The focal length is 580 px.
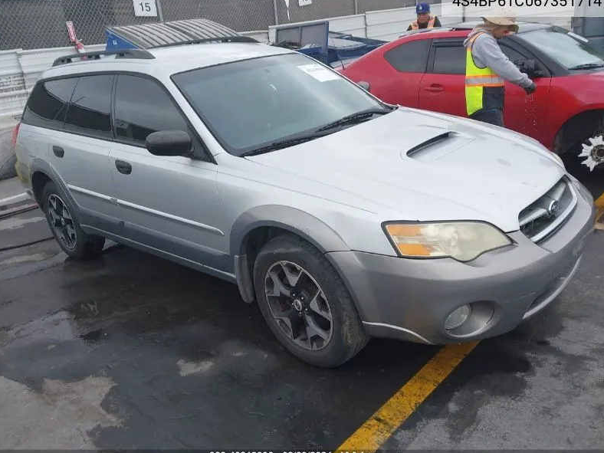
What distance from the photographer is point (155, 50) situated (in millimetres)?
4196

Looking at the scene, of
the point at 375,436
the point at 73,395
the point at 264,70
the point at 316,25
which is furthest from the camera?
the point at 316,25

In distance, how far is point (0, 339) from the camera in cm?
391

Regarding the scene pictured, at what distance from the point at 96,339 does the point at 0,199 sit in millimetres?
4448

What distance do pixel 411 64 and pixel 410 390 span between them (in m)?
4.43

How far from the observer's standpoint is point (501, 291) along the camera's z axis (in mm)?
2646

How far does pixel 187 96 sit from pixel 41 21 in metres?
8.37

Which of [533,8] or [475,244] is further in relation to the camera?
[533,8]

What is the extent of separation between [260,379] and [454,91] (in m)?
4.08

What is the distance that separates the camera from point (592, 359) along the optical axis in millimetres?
3021

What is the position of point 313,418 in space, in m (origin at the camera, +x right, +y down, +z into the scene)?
(0.06, 0.93, 2.83)

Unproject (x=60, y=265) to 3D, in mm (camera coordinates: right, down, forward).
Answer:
(-2147, 347, 5114)

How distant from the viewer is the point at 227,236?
3345 mm

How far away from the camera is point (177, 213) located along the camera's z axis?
3620 millimetres

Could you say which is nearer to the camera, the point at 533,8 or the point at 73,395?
the point at 73,395

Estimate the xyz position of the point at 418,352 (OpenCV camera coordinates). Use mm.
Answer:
(658, 712, 3266)

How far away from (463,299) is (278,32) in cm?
1008

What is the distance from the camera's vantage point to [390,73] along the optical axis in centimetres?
657

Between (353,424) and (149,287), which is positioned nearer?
(353,424)

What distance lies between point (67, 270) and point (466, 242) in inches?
144

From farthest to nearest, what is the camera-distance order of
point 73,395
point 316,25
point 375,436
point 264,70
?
point 316,25 → point 264,70 → point 73,395 → point 375,436

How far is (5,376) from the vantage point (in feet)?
11.3

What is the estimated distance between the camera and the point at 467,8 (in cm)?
1832
